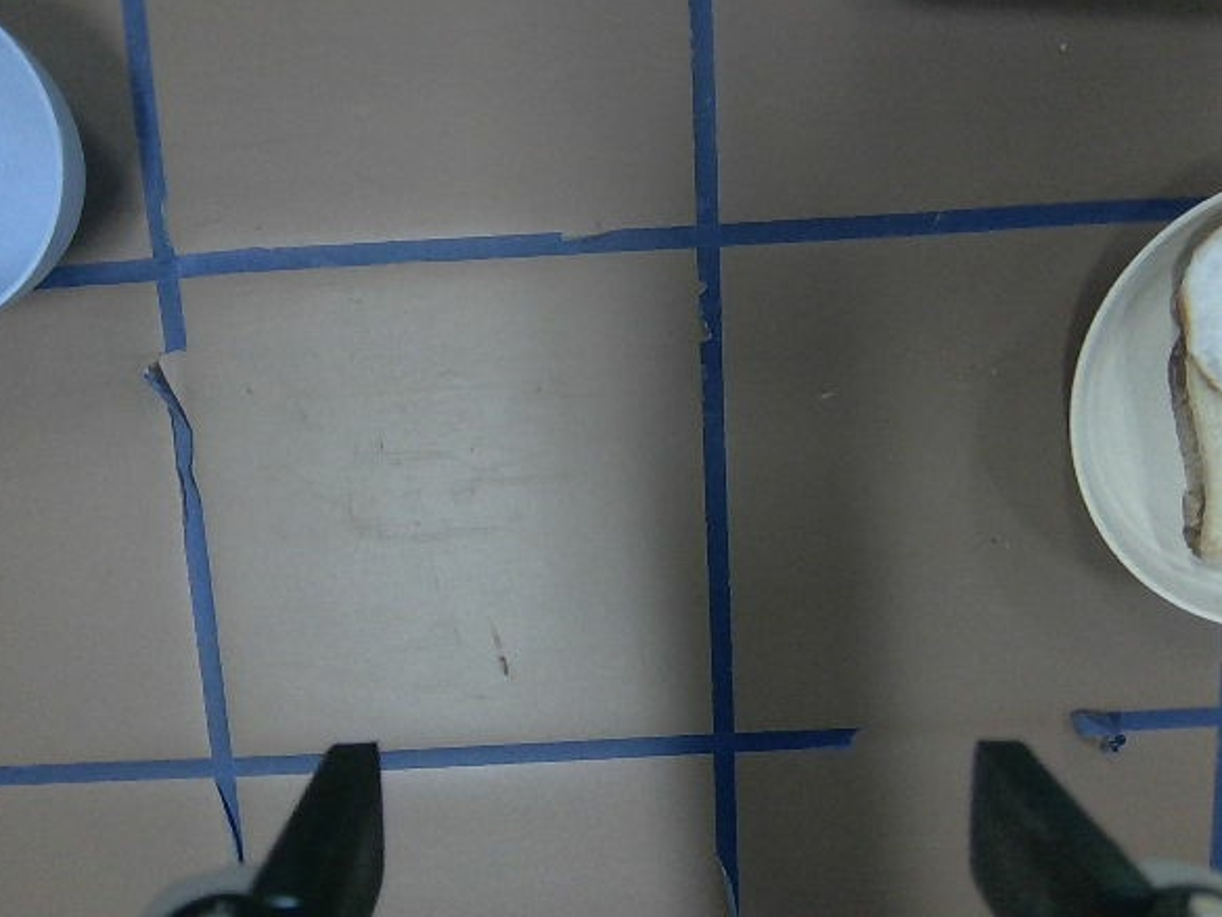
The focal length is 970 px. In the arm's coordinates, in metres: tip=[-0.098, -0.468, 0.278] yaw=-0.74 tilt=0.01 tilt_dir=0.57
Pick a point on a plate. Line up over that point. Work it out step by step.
Plate: pixel (1124, 440)
Going straight down, the gripper lands at: (624, 477)
Gap right in the picture ≈ 0.223 m
Gap up in the picture ≈ 0.013 m
Picture right, in the arm's axes = (cos(yaw), sin(yaw)) = (cos(-0.74), sin(-0.74)) = (0.738, -0.674)
Picture up, in the arm's axes = (-sin(yaw), cos(yaw)) = (0.674, 0.738)
Move = gap right * picture right + gap up * picture up = 0.223 * (0.738, -0.674) + 0.013 * (0.674, 0.738) = (0.173, -0.141) m
Target = tip + move = (-0.098, -0.468) + (0.173, -0.141) = (0.075, -0.609) m
Length of the move = sqrt(0.173^2 + (-0.141)^2) = 0.223 m
Lined up before moving (within 0.02 m)? 0.223 >= 0.02, so no
